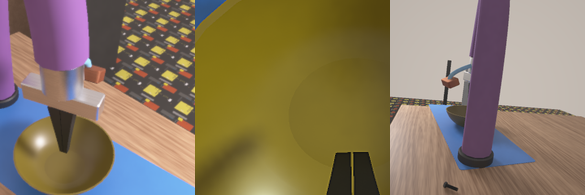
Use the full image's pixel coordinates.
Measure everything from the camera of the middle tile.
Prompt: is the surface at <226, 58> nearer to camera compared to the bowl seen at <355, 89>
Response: yes

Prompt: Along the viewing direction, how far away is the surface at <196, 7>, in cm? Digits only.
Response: 15.4

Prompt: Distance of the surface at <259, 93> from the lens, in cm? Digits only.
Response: 16.2

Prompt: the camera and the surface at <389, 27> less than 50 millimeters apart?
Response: no

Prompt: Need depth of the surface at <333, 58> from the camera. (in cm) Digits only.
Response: 15.3

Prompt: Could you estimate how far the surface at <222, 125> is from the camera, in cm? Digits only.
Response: 15.8

